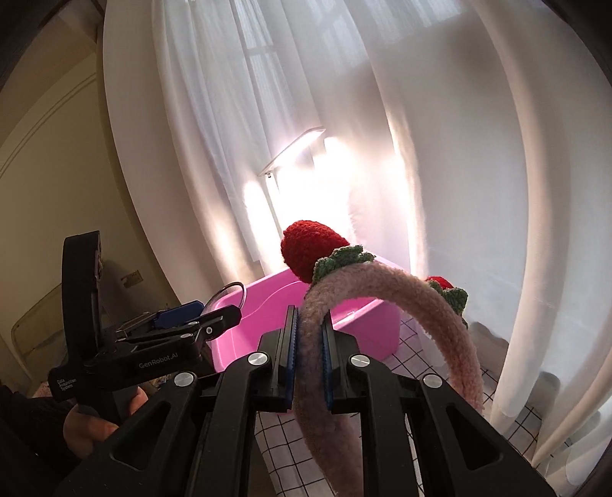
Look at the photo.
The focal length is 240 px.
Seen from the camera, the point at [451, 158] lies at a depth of 25 cm.
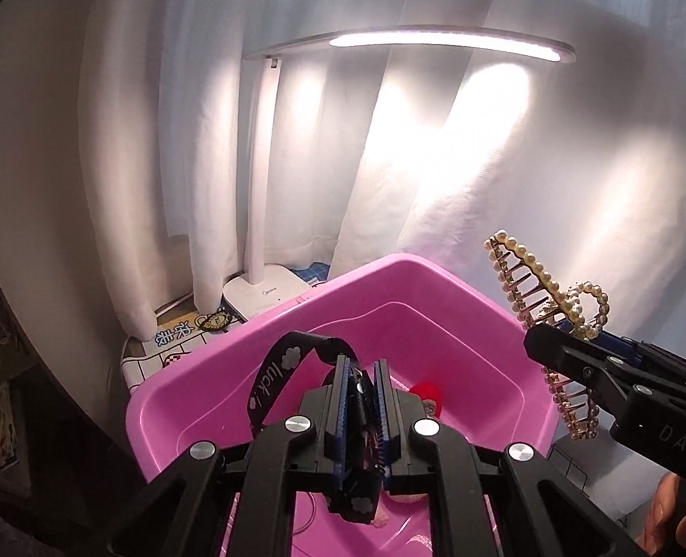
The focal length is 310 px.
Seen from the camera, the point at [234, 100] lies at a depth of 33 cm.
